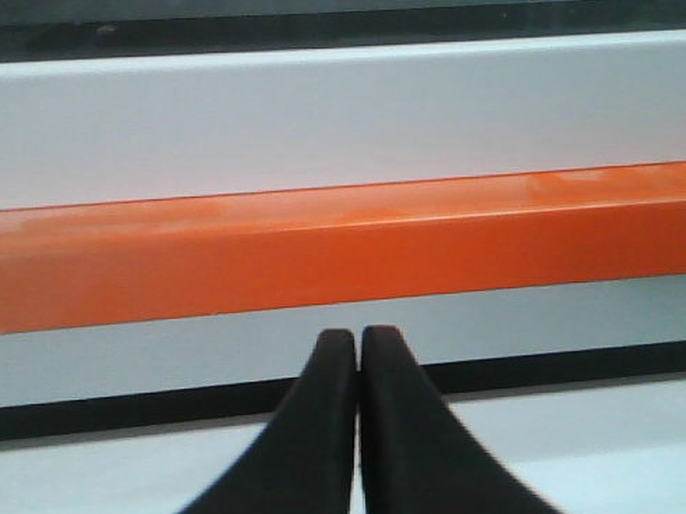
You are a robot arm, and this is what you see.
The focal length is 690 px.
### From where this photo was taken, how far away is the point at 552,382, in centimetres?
Close to 22.5 centimetres.

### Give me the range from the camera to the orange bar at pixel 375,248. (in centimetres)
About 17.1 centimetres.

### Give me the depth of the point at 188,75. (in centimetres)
The camera is 16.5 centimetres from the point at 188,75.

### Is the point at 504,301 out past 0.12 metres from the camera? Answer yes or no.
yes

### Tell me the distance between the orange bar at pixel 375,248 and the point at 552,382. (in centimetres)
Close to 9.1 centimetres.

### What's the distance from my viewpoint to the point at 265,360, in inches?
8.1 inches.

